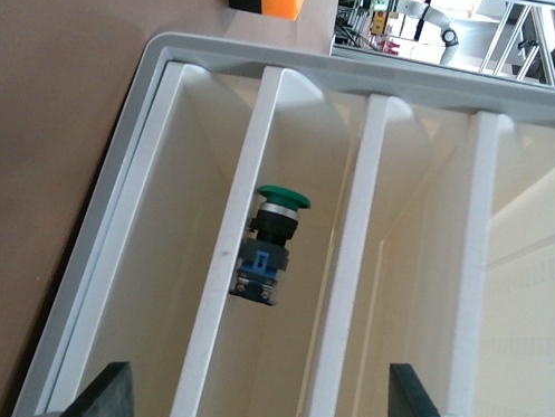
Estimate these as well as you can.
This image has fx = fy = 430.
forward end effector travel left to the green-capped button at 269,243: 12.7 centimetres.
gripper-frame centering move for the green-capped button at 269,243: Left 0.2 centimetres, then up 3.9 centimetres.
